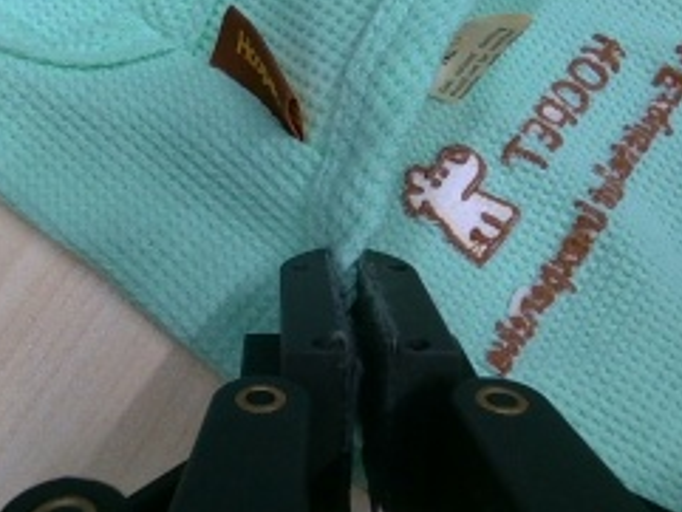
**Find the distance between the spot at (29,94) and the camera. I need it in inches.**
4.1

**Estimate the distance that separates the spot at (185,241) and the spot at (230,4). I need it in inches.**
1.9

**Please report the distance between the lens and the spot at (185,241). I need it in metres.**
0.100

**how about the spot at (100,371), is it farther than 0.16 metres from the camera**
no

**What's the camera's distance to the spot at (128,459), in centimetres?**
10.7

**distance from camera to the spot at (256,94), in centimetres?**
11.2

